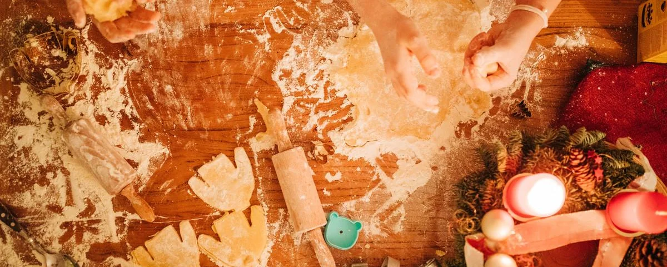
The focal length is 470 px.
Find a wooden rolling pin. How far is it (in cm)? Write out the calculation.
Position in the image: (99, 157)
Edges: (44, 94), (154, 218)
Size in the image = √((154 - 44)² + (218 - 94)²) = 166 px
True size ≈ 32.3 cm
Depth = focal length · true size / size in the image = 470 · 32.3 / 166 = 91.5 cm
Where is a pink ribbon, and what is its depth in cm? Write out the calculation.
Position in the image: (557, 231)
Edges: (499, 245), (606, 222)
Size in the image = √((606 - 499)² + (245 - 222)²) = 109 px
True size ≈ 17.5 cm
Depth = focal length · true size / size in the image = 470 · 17.5 / 109 = 75.5 cm
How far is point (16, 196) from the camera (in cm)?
96.4
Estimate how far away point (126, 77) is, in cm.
97.4
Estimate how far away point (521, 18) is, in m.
0.835
